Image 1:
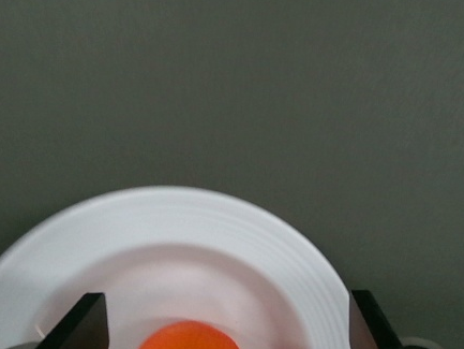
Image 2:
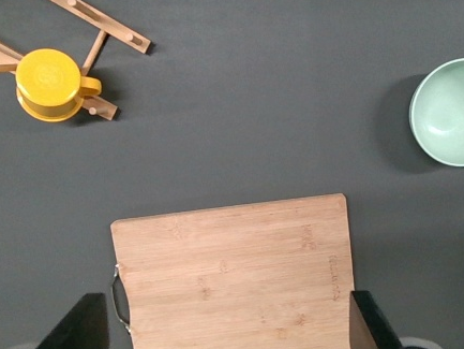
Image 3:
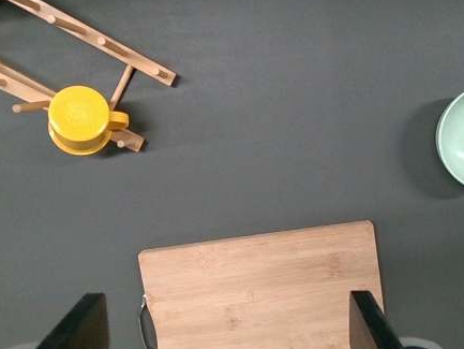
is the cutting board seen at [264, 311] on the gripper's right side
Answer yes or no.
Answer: Yes
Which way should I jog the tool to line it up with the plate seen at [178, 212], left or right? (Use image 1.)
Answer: Left
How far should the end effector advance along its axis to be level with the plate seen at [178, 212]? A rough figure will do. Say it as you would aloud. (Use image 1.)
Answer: Two inches
